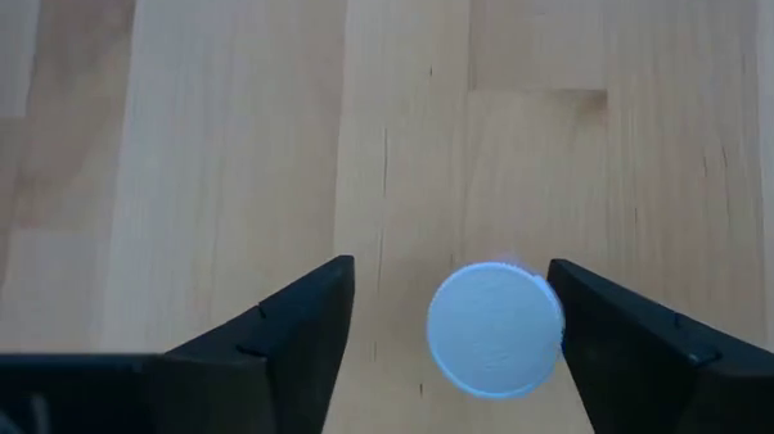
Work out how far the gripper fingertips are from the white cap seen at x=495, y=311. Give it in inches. 1.1 inches
